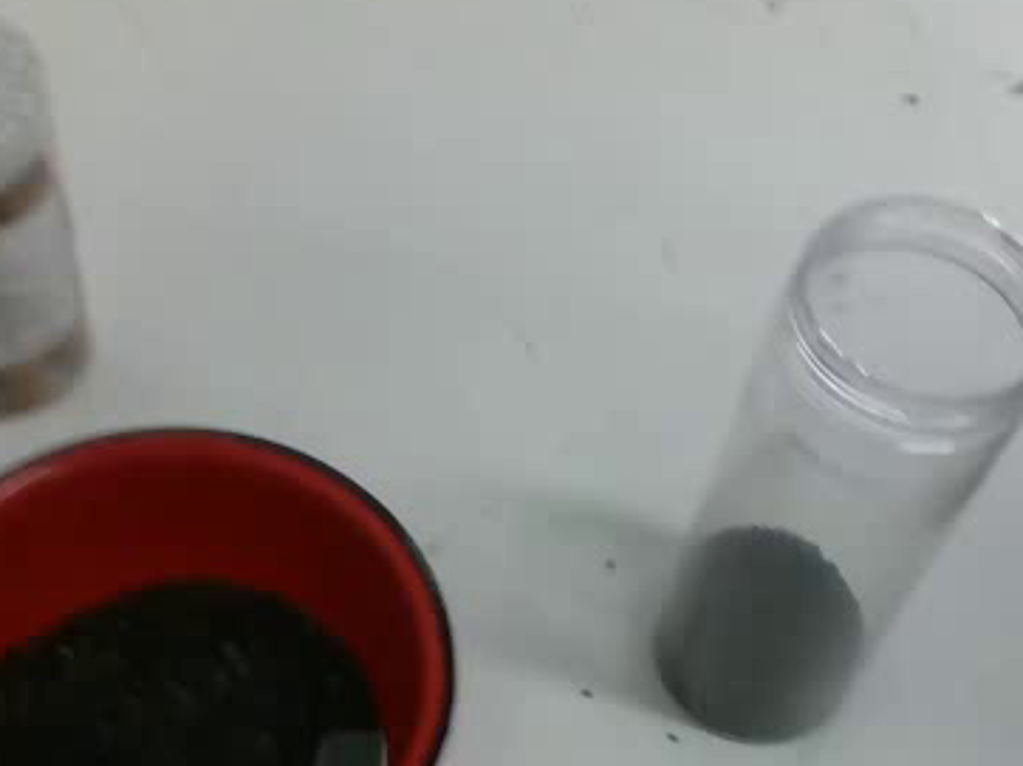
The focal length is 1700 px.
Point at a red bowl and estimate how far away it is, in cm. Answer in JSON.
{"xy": [105, 518], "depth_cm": 50.7}
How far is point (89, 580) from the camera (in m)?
0.517
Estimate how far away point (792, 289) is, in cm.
39.8
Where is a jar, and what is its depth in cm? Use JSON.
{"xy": [911, 343], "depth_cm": 41.3}
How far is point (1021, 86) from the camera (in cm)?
69.2
